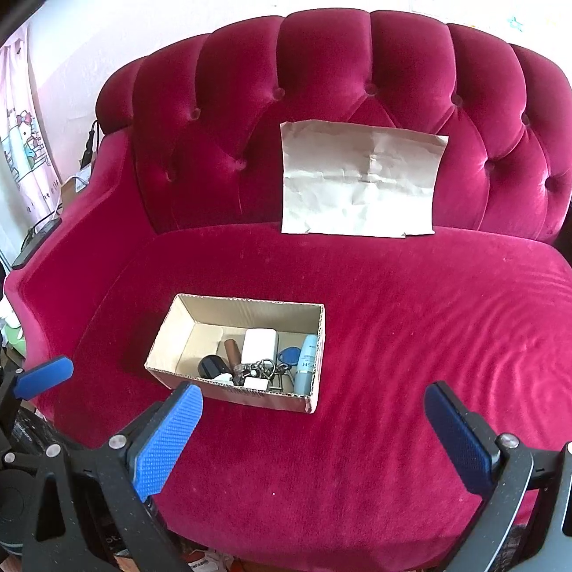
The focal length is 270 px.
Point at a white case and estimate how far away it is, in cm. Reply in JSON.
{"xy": [258, 346], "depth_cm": 33.7}
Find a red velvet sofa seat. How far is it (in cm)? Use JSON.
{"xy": [430, 317], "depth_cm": 37.6}
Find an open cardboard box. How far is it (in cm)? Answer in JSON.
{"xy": [175, 352], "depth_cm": 34.0}
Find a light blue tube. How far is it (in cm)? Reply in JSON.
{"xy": [306, 363], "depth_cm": 31.7}
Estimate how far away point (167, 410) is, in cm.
8.4
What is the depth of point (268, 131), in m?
0.443
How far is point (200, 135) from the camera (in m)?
0.455
